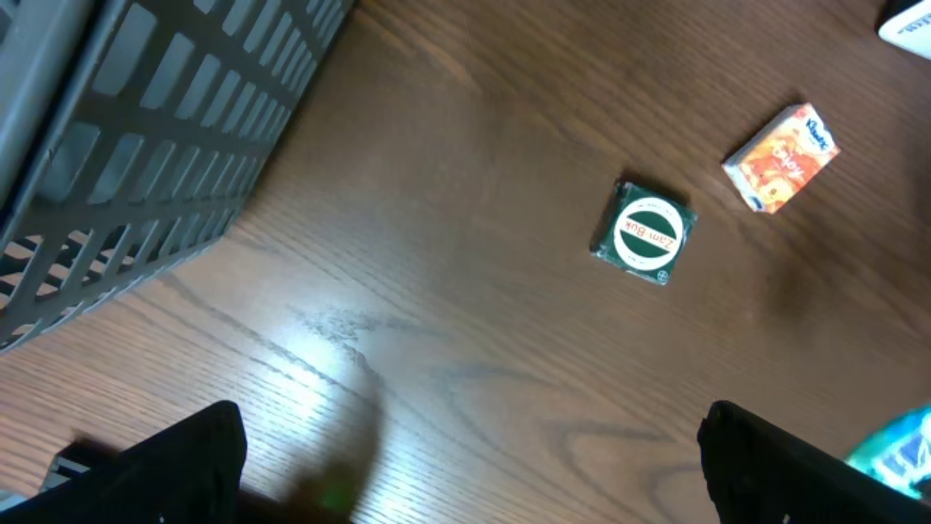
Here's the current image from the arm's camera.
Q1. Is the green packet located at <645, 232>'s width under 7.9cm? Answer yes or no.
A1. yes

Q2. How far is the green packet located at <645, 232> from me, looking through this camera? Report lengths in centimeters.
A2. 36.2cm

